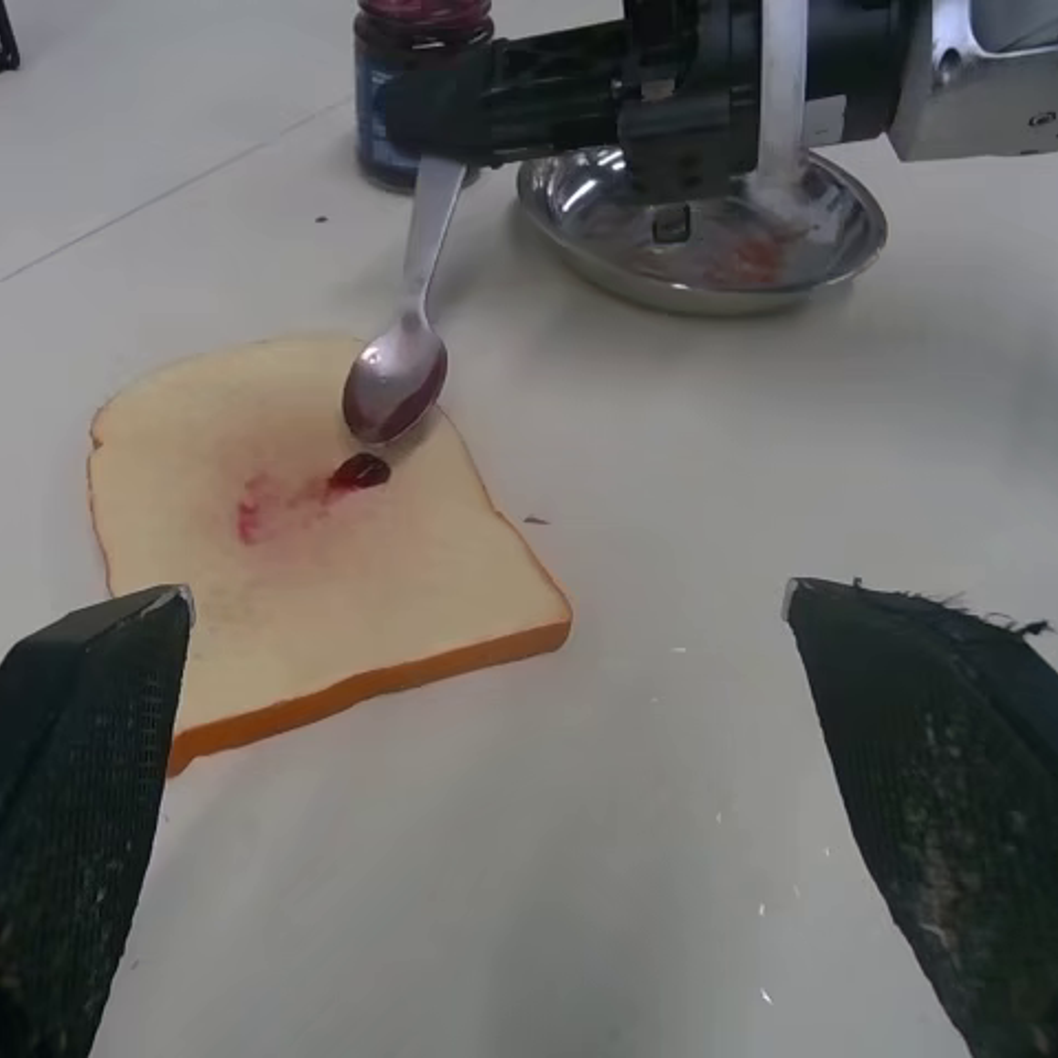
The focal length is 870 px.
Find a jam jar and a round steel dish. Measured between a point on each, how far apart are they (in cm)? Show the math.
Jam jar: at (404, 34), depth ≈ 34.1 cm
Round steel dish: at (810, 225), depth ≈ 34.8 cm
Difference in the image plane ≈ 18.0 cm
Depth difference = 34.8 - 34.1 = 0.7 cm
Straight-line distance = √(difference in the image plane² + depth difference²) = √(18.0² + 0.7²) = 18.0 cm
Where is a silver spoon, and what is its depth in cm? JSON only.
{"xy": [393, 384], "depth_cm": 27.1}
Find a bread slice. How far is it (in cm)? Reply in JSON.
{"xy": [340, 600], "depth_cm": 23.7}
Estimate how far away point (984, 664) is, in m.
0.072
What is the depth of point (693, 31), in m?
0.228
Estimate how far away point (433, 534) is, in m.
0.255
